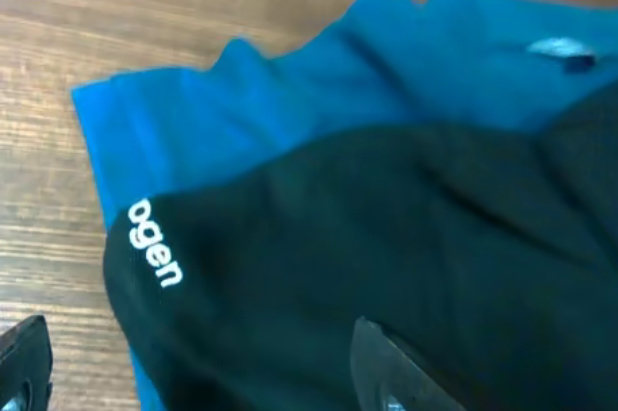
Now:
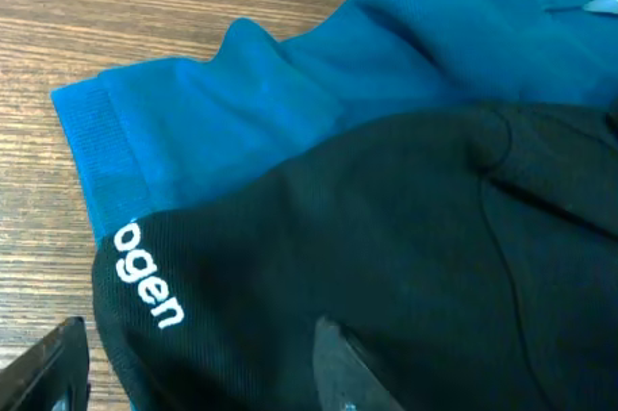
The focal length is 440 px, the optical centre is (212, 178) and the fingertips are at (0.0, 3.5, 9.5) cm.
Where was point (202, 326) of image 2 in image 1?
[195, 286]
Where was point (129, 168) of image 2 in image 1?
[136, 158]
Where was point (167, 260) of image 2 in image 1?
[170, 232]
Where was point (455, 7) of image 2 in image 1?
[415, 42]
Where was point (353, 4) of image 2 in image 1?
[331, 33]
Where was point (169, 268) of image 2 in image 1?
[172, 239]
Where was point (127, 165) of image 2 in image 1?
[135, 156]
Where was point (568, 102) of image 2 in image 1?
[503, 126]
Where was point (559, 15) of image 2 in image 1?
[504, 53]
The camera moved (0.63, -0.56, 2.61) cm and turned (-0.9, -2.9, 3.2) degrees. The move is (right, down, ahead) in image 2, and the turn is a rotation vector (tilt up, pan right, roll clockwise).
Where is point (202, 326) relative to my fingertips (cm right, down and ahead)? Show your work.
Same point in image 1: (195, 286)
Lens distortion: small
Corrected for the turn = (195, 286) rotated by (0.9, 2.9, -3.2) degrees = (223, 279)
Shift in y = 279 - 326 = -47 px
Pixels from centre = 279 - 178 = 101 px
Depth = (focal length * move down - pixels from centre * move ahead) / shift = (440 * (-0.56) - 101 * 2.61) / (-47) = (-246.4 - 263.61) / (-47) = -510.01 / (-47) = 10.9 cm
Right of the camera = (x - centre x) * depth / focal length = (202 - 212) * 10.9 / 440 = -0.2 cm
Down from the camera = (y - centre y) * depth / focal length = (326 - 178) * 10.9 / 440 = 3.7 cm
From the fingertips = (right, down, depth) - fingertips = (-0.2, 3.7, 10.9) - (0.0, 3.5, 9.5) = (-0.2, 0.2, 1.4) cm
Would the fingertips close on that exact spot? maybe
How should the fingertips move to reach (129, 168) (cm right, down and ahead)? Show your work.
Same point in image 1: (136, 158)
Lens distortion: small
Corrected for the turn = (136, 158) rotated by (0.9, 2.9, -3.2) degrees = (158, 155)
Shift in x = 158 - 129 = 29 px
Pixels from centre = 158 - 212 = -54 px
Depth = (focal length * move right - pixels from centre * move ahead) / shift = (440 * 0.63 - (-54) * 2.61) / 29 = (277.2 - (-140.94)) / 29 = 418.14 / 29 = 14.4 cm
Right of the camera = (x - centre x) * depth / focal length = (129 - 212) * 14.4 / 440 = -2.7 cm
Down from the camera = (y - centre y) * depth / focal length = (168 - 178) * 14.4 / 440 = -0.3 cm
From the fingertips = (right, down, depth) - fingertips = (-2.7, -0.3, 14.4) - (0.0, 3.5, 9.5) = (-2.7, -3.8, 4.9) cm
Would the fingertips close on that exact spot? no
